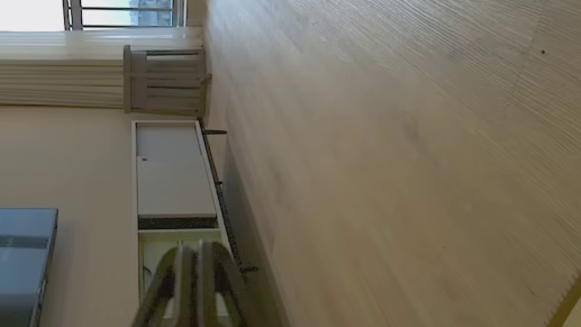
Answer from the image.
The distance between the lens and the spot at pixel (5, 19) is 402 cm.
Of the spot at pixel (47, 215) and the spot at pixel (366, 28), the one with the larger depth is the spot at pixel (47, 215).
Relative to the spot at pixel (372, 5), the spot at pixel (282, 76) is further back by 70 cm.
Comparing the spot at pixel (155, 51) and the spot at pixel (8, 255), the more distant object is the spot at pixel (155, 51).
